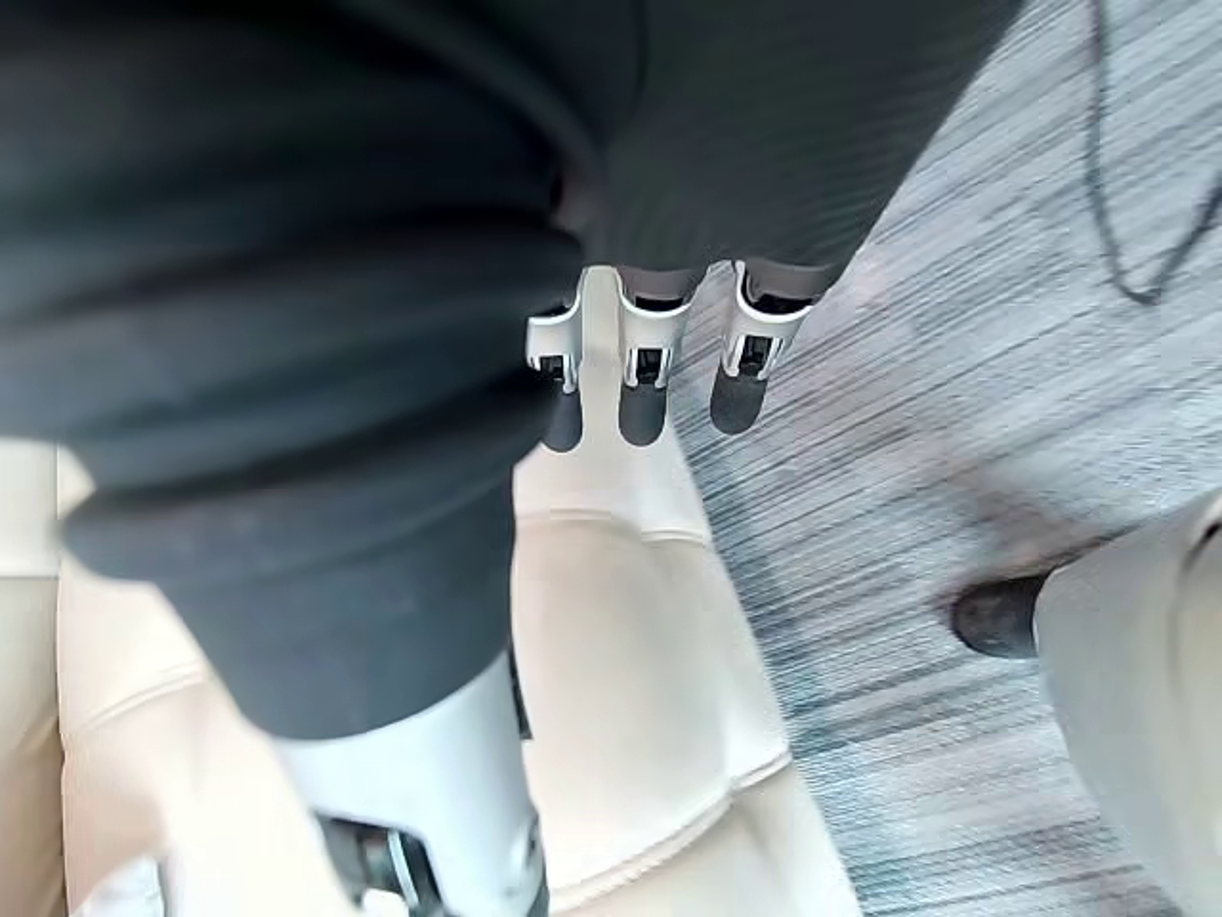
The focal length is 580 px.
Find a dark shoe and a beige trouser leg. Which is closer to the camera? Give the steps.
Dark shoe: at (993, 616), depth ≈ 46.4 cm
Beige trouser leg: at (1146, 709), depth ≈ 23.3 cm
Comparison: 23.3 < 46.4
Closer: beige trouser leg
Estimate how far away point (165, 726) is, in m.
0.363
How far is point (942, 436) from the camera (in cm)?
52.1
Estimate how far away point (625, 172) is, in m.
0.066
